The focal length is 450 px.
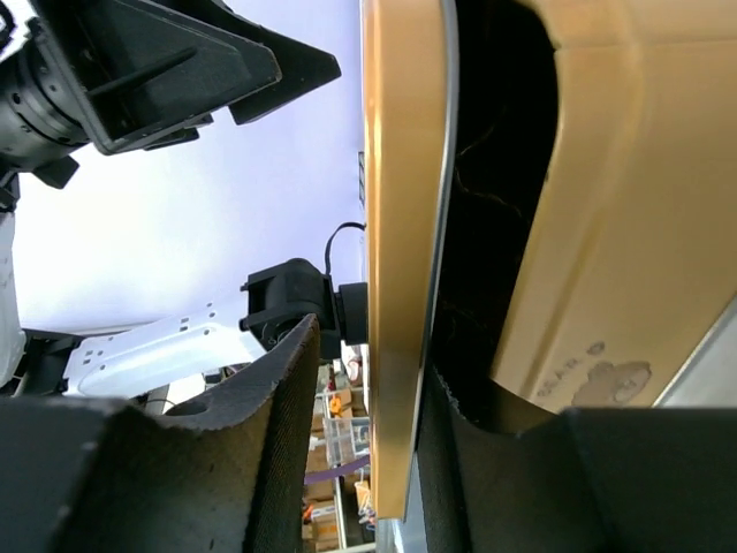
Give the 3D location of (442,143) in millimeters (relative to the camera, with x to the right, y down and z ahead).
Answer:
(12, -22, 74)

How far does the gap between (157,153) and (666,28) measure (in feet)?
2.213

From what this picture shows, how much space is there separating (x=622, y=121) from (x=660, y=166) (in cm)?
1.4

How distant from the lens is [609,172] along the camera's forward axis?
7.7cm

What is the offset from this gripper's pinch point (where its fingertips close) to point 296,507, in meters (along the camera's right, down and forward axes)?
(-0.015, 0.039, -0.039)

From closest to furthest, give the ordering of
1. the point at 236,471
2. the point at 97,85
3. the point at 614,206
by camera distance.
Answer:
1. the point at 236,471
2. the point at 614,206
3. the point at 97,85

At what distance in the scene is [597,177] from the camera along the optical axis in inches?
3.05

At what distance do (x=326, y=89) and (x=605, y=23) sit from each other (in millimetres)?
611

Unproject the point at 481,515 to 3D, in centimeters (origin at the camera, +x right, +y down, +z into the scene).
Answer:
(1.5, 3.2, 6.0)

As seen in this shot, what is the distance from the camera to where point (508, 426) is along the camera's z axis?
70 mm

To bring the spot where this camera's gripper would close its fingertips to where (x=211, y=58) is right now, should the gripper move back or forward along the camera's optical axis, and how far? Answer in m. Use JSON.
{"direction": "forward", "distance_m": 0.038}

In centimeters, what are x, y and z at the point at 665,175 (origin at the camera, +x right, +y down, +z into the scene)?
(5.3, -1.8, 8.0)

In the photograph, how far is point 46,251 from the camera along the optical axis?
0.681 metres

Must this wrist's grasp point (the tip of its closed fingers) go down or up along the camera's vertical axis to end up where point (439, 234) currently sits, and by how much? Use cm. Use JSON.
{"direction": "up", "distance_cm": 2.6}

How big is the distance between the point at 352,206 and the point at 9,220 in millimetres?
487

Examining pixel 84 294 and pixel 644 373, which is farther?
pixel 84 294

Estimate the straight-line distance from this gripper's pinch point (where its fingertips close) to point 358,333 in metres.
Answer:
0.282

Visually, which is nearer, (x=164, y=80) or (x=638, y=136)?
(x=638, y=136)

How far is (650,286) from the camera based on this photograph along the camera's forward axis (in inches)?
3.88

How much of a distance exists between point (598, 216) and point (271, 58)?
15.3cm

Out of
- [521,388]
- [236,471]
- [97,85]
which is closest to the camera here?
[236,471]

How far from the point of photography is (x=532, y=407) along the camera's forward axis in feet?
0.271

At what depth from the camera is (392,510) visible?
0.161 meters

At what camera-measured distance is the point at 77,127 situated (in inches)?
9.78

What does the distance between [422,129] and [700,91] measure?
0.147 feet

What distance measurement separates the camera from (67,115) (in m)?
0.245

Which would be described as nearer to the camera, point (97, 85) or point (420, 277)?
point (420, 277)
